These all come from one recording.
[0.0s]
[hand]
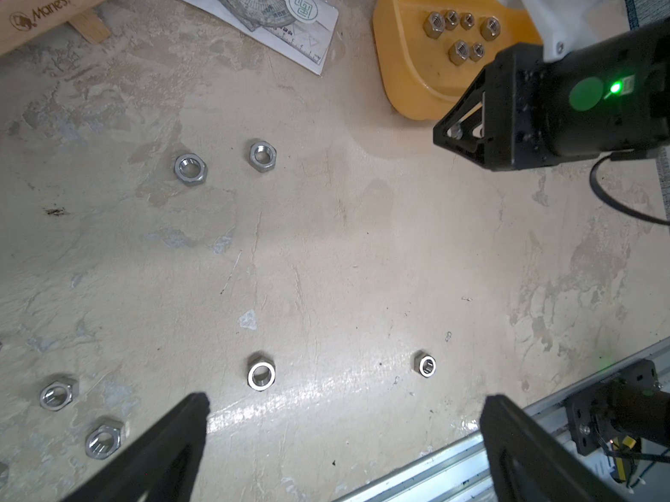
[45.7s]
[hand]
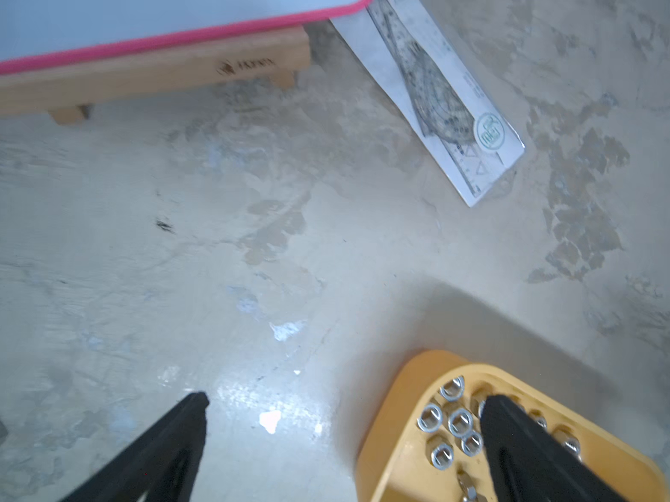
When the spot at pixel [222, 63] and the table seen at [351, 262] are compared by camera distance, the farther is the table seen at [351, 262].
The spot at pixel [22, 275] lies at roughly 21 cm from the camera.
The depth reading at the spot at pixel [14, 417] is 21 cm.
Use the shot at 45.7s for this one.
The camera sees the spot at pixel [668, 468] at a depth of 29 cm.
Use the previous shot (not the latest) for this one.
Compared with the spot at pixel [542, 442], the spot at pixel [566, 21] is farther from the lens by 8 cm.
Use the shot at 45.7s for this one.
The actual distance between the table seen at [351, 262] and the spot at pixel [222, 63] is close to 16 cm.
